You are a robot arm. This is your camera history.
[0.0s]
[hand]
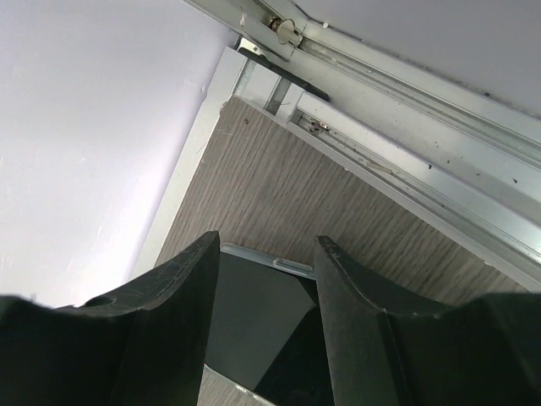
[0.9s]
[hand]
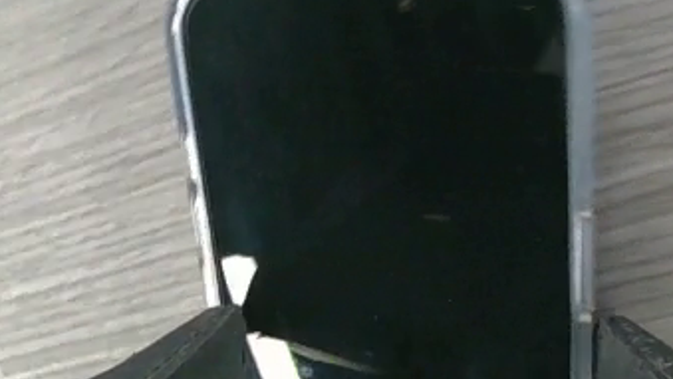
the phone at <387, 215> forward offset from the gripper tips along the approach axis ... 1 cm
